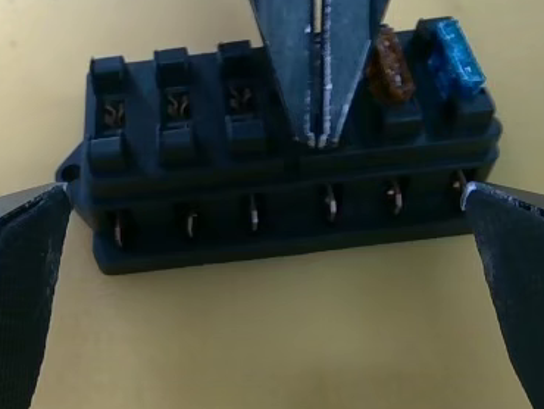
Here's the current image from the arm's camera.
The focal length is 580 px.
Compute the depth of the blue fuse at (452, 58) in camera coordinates. (Unit: inches)

4.8 in

Guess how far the amber fuse at (390, 68) is from the lens. (Unit: inches)

4.8 in

checking depth order, the point at (340, 65) or the point at (532, 218) nearer the camera?

the point at (532, 218)

Looking at this photo, what's the depth of the point at (507, 196) in inches?

3.7 in

Quick one: depth of the point at (178, 322) in inches?

5.2 in

